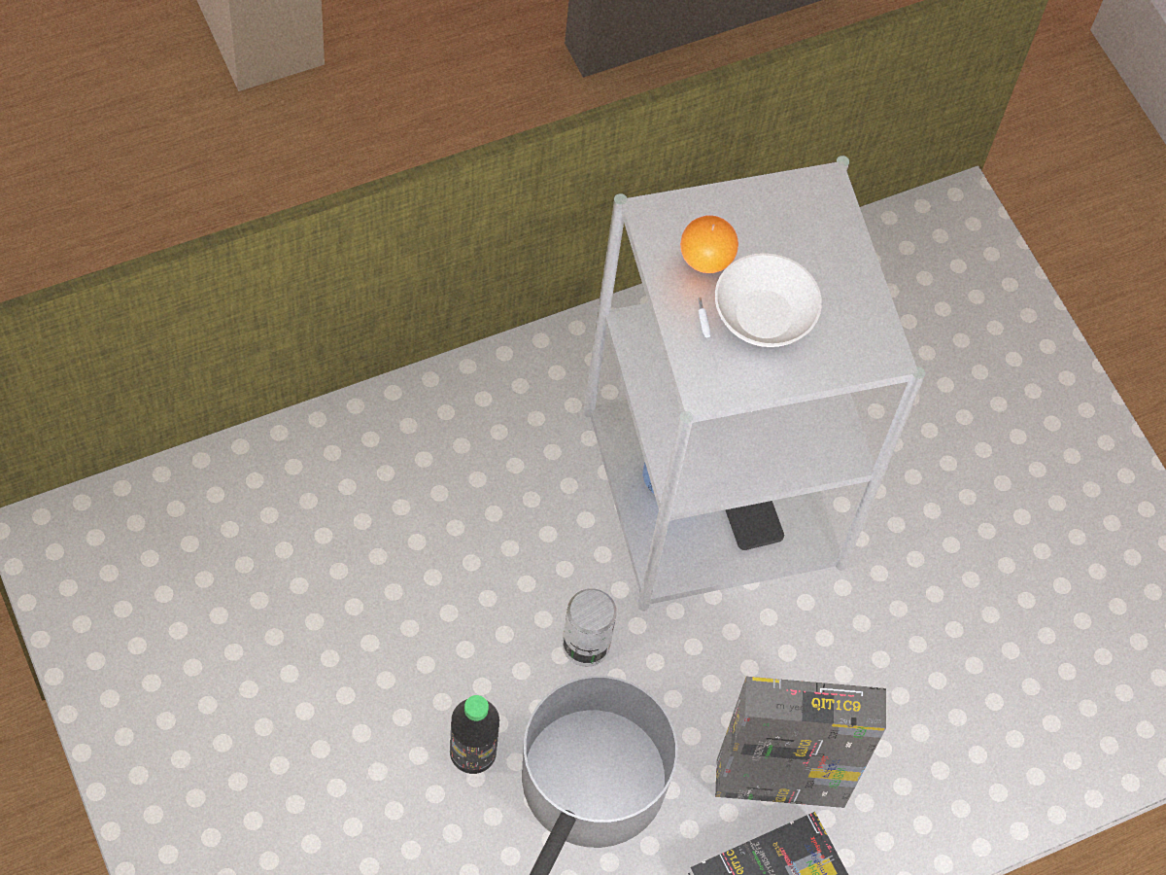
width (the bowl) - 0.13m
the can width (real) - 0.06m
